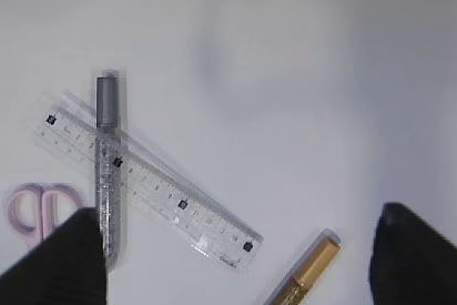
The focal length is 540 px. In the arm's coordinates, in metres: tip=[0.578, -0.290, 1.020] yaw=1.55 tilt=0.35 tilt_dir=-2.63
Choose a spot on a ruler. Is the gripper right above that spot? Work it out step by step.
Ruler: at (153, 189)
Going straight down, the gripper lands at: (294, 101)
Gap right in the picture: about -0.090 m
Gap up in the picture: about -0.058 m
Picture right, in the arm's axes = (cos(yaw), sin(yaw)) = (cos(1.55), sin(1.55)) = (0.021, 1.000)
Picture up, in the arm's axes = (-sin(yaw), cos(yaw)) = (-1.000, 0.021)
Move = gap right * picture right + gap up * picture up = -0.090 * (0.021, 1.000) + (-0.058) * (-1.000, 0.021) = (0.056, -0.091) m
Goal = tip + move = (0.578, -0.290) + (0.056, -0.091) = (0.634, -0.381) m
Length of the move = sqrt(0.056^2 + (-0.091)^2) = 0.107 m
Lined up (within 0.02 m)? 0.107 >= 0.02, so no
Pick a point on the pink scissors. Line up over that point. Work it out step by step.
Pink scissors: at (44, 196)
Going straight down, the gripper lands at: (294, 101)
Gap right in the picture: about -0.167 m
Gap up in the picture: about -0.066 m
Picture right, in the arm's axes = (cos(yaw), sin(yaw)) = (cos(1.55), sin(1.55)) = (0.021, 1.000)
Picture up, in the arm's axes = (-sin(yaw), cos(yaw)) = (-1.000, 0.021)
Move = gap right * picture right + gap up * picture up = -0.167 * (0.021, 1.000) + (-0.066) * (-1.000, 0.021) = (0.062, -0.168) m
Goal = tip + move = (0.578, -0.290) + (0.062, -0.168) = (0.640, -0.458) m
Length of the move = sqrt(0.062^2 + (-0.168)^2) = 0.179 m
Already lined up (within 0.02 m)? 0.179 >= 0.02, so no
